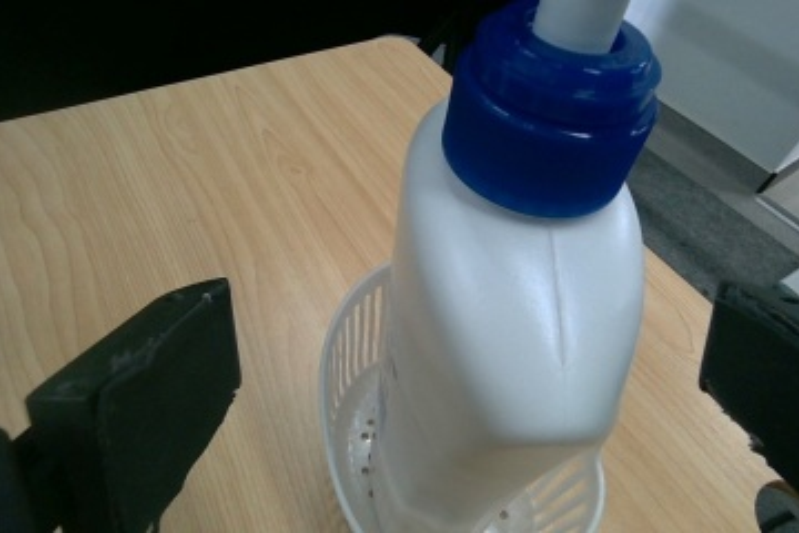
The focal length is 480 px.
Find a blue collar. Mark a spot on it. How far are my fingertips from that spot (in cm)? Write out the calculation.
Where the fingertips would meet: at (463, 303), depth ≈ 11.2 cm
Blue collar: at (549, 105), depth ≈ 7.4 cm
Ahead = object depth − fingertip depth = 7.4 − 11.2 = -3.8 cm
Right of the fingertips ≈ 1.0 cm
Down from the fingertips ≈ -3.3 cm
Distance = √(ahead² + right² + down²) = √((-3.8)² + 1.0² + (-3.3)²) = 5.1 cm
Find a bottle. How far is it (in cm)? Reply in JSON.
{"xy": [511, 289], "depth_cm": 8.4}
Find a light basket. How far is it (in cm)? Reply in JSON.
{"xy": [360, 443], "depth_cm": 25.9}
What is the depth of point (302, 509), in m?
0.241
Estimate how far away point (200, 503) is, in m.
0.238
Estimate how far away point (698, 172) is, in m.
1.397
